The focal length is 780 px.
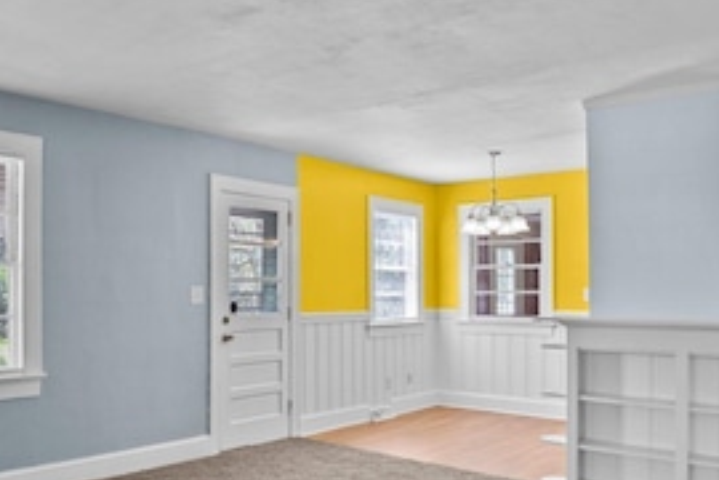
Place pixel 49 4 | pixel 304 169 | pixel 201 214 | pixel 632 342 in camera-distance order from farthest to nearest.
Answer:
pixel 304 169, pixel 201 214, pixel 632 342, pixel 49 4

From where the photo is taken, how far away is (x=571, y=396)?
498 cm

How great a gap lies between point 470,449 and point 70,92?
409 cm

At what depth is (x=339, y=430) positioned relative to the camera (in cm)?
710

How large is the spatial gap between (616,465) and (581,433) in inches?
10.8

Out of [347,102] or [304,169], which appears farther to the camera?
[304,169]

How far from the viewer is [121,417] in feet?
17.0

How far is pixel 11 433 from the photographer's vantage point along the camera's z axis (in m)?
4.49

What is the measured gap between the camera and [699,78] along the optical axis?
481cm

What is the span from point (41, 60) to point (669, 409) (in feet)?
13.2

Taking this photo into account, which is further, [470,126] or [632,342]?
[470,126]

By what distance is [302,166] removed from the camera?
7049 mm

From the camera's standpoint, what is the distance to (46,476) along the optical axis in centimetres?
462

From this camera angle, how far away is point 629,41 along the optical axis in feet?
13.5

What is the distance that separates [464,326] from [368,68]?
471 cm

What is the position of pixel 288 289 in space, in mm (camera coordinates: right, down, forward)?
(-640, 438, 6725)

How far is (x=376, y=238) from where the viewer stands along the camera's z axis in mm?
8053

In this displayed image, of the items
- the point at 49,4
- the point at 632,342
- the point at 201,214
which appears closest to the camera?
the point at 49,4

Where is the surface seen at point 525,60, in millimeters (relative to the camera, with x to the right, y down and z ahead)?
(854, -944, 4398)

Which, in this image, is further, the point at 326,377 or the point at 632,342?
the point at 326,377

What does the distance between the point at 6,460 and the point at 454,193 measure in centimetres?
580

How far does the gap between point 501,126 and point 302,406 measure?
2867mm

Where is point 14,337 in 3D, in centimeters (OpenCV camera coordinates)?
(-216, 61, 459)
